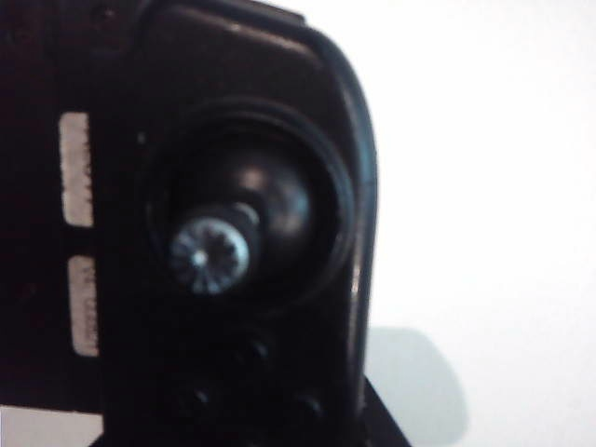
point (232, 245) depth: 5.6 cm
point (459, 20) to point (19, 157) straight line: 8.8 cm
greater camera distance (point (176, 379), point (459, 20)): point (459, 20)
point (457, 323) z distance from camera: 11.2 cm
camera-nearest of point (500, 178) and point (19, 157): point (19, 157)
depth at point (442, 134): 9.6 cm
est. distance point (442, 134) to point (176, 379): 7.4 cm
